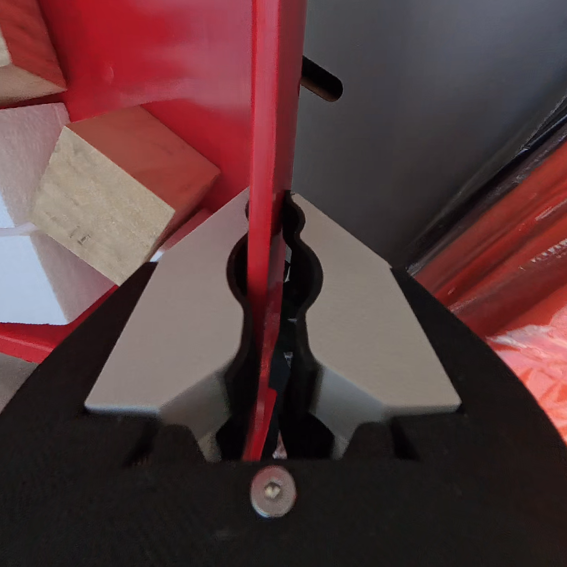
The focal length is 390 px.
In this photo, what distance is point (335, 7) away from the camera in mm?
267

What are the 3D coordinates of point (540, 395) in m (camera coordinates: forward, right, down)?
(0.150, 0.093, 0.038)

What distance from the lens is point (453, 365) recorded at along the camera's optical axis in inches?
2.94

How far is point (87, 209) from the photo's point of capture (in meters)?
0.150

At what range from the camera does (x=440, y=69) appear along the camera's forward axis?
0.261 m

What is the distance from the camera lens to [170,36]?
14.7cm

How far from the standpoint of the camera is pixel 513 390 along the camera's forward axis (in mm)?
71

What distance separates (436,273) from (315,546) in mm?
207

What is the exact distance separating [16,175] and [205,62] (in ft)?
0.310

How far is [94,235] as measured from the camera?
156 millimetres

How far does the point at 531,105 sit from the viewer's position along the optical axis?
0.827ft

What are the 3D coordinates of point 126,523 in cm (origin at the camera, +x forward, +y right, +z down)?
(5.2, -1.9, 2.8)

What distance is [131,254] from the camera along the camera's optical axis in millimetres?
156

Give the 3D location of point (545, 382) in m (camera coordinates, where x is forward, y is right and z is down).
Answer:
(0.147, 0.093, 0.033)

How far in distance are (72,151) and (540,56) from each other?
28.7 cm
